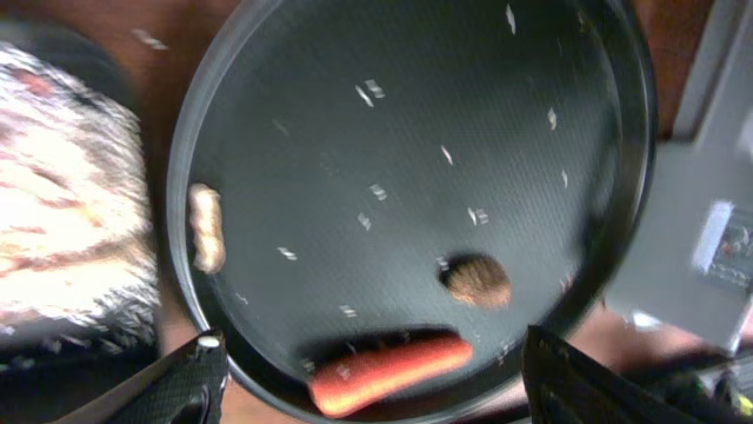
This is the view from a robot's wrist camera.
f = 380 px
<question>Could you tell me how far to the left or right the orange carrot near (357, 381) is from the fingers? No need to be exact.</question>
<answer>I'd say 13 millimeters left.</answer>
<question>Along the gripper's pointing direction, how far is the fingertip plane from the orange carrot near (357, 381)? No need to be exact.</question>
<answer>112 millimeters ahead.</answer>
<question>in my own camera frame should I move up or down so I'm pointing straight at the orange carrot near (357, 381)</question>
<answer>I'd say down.</answer>
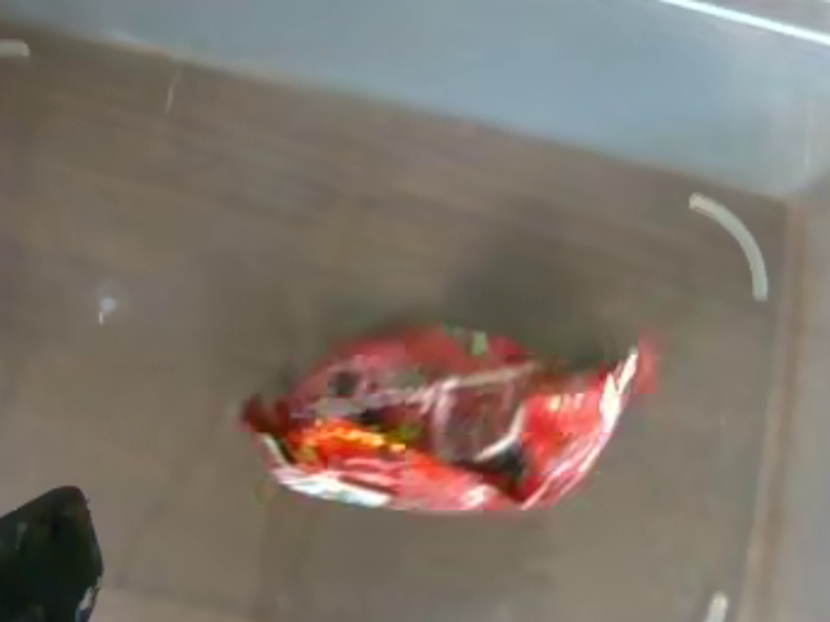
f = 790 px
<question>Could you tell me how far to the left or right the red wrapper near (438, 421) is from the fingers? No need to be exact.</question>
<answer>I'd say 11 millimeters left.</answer>
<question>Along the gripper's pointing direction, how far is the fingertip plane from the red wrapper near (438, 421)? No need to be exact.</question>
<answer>86 millimeters ahead.</answer>
